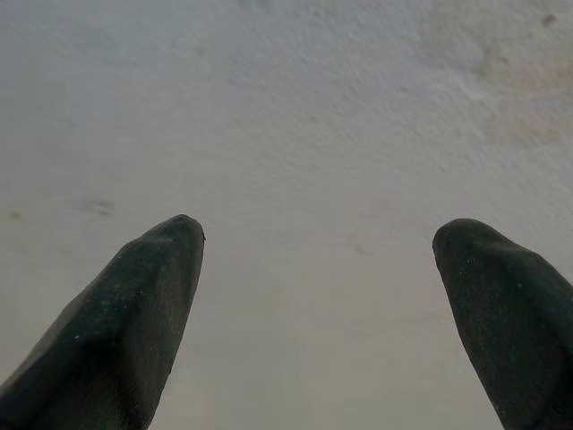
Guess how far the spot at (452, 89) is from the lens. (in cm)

17.0 cm

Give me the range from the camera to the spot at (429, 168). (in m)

0.195 m

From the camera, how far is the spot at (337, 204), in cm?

22.1 cm

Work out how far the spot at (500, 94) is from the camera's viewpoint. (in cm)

16.7 cm

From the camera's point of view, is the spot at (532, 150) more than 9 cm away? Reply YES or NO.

YES

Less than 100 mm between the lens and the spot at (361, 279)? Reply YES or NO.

NO

